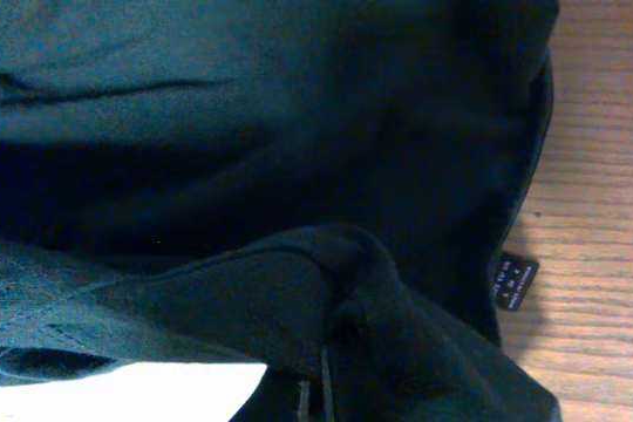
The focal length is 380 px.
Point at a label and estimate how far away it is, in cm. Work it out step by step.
Position in the image: (516, 269)
Edge pixels: (505, 309), (520, 258)
Span in the image = √((520 − 505)² + (309 − 258)²) = 53 px
Physical span ≈ 2.0 cm
Depth = focal length × physical span / span in the image = 380 × 2.0 / 53 = 14.3 cm
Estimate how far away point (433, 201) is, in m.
0.134
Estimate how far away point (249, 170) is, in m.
0.134
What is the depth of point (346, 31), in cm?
12.0
